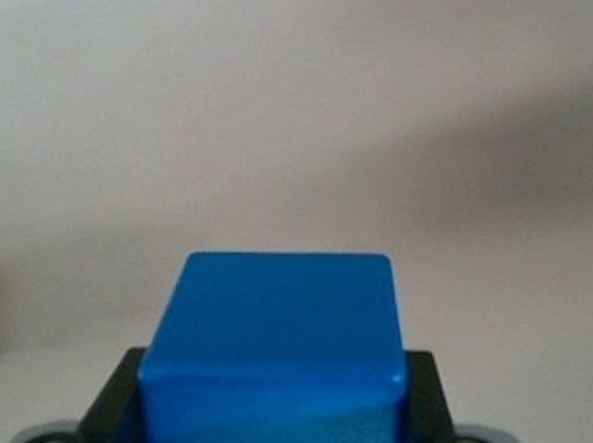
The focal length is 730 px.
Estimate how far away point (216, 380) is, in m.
0.134
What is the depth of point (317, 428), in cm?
13.5
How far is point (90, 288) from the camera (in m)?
0.372
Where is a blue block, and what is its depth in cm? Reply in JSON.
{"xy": [275, 363], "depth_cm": 13.6}
